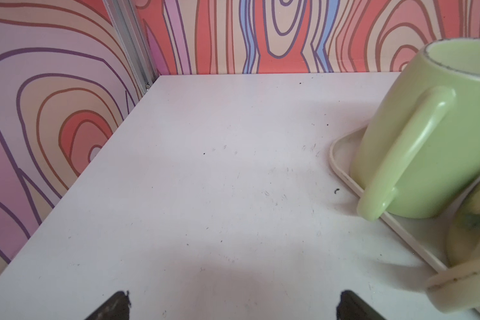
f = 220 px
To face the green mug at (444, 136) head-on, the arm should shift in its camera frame up.
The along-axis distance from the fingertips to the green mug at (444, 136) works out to 7.0cm.
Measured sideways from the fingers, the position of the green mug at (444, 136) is 13.4cm right.
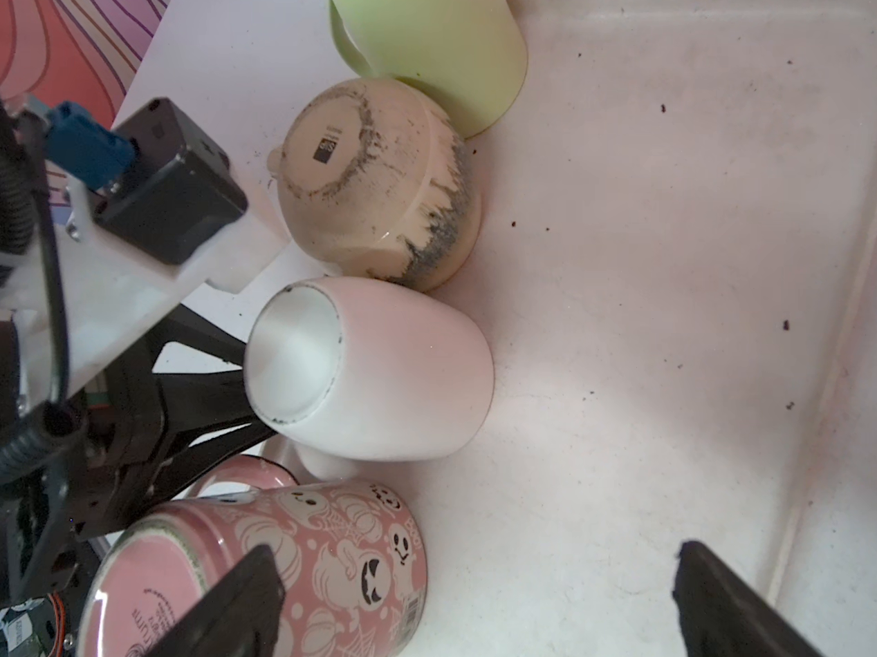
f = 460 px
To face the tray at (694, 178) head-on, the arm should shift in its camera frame up.
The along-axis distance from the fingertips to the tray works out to 16.2cm.
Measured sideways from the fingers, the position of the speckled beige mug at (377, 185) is 3.8cm left.
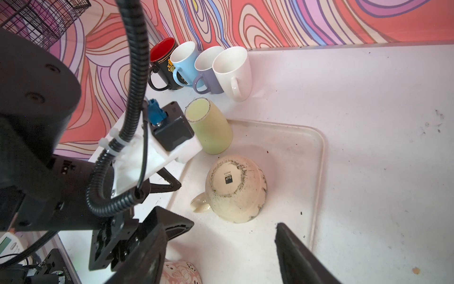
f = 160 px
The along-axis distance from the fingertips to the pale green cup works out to 22.4cm.
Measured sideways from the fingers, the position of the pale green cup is 1.0cm left.
